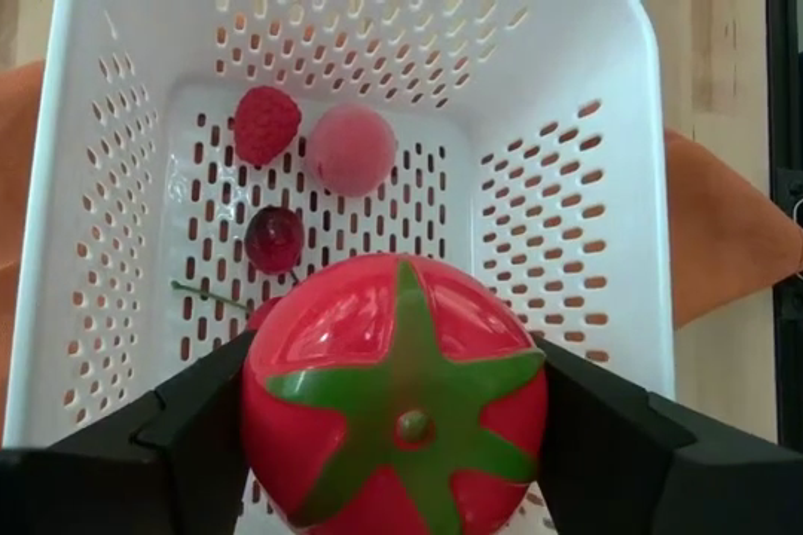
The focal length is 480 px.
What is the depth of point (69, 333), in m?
0.103
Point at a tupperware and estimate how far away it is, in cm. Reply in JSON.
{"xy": [107, 223], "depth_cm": 12.4}
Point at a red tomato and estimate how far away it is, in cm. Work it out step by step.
Pixel: (390, 394)
Edges: (241, 393), (546, 393)
Size in the image = 546 − 241 = 305 px
True size ≈ 5.1 cm
Depth = focal length × true size ÷ size in the image = 480 × 5.1 ÷ 305 = 8.0 cm
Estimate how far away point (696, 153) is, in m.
0.198
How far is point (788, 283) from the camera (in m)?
0.249
